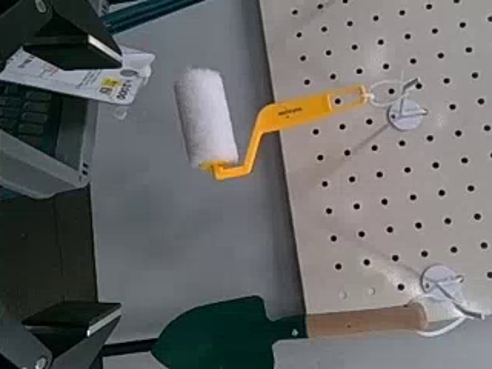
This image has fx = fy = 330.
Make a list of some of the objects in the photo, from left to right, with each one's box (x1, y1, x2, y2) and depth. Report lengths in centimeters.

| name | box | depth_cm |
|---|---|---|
| yellow paint roller | [175, 69, 367, 180] | 26.6 |
| white hook | [364, 78, 429, 131] | 35.0 |

